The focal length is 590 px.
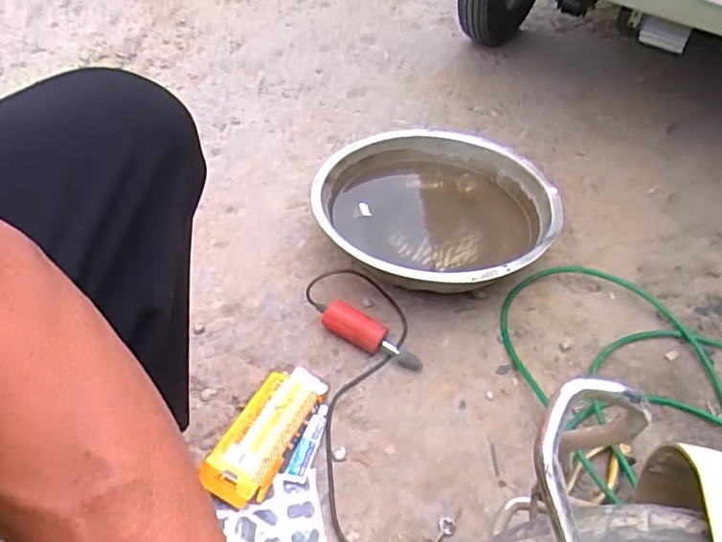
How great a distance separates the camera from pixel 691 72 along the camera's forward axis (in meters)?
1.39

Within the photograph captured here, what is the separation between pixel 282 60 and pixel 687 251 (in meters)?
1.01

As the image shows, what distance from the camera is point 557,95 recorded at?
1465 millimetres

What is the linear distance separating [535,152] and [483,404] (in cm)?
70.6

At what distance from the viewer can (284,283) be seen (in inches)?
35.52

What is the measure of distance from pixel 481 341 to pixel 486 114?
72.1 centimetres

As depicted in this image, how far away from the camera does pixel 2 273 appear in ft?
0.76

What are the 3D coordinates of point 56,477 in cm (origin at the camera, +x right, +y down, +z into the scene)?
(-10.8, 7.3, 20.7)

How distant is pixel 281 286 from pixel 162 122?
1.662 ft

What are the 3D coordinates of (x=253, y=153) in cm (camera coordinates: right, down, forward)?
(-20.7, -22.5, 112.7)

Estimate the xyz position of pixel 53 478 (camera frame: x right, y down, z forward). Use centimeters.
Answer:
(-10.8, 7.3, 20.6)

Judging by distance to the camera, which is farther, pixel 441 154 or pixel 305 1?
pixel 305 1

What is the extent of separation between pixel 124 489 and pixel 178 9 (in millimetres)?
1810

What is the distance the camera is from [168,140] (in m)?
0.40

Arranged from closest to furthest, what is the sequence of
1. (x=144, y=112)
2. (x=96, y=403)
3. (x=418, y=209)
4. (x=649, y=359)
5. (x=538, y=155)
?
(x=96, y=403), (x=144, y=112), (x=649, y=359), (x=418, y=209), (x=538, y=155)

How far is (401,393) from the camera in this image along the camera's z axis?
790 millimetres

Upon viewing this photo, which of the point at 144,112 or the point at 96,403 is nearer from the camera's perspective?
the point at 96,403

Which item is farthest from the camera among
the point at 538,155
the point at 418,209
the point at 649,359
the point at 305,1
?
the point at 305,1

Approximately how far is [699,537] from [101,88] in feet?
1.51

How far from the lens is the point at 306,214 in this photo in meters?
1.03

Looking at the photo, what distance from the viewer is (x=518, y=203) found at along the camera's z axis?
3.371 feet

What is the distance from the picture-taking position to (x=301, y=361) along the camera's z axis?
79.5cm

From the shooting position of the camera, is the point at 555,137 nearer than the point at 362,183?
No
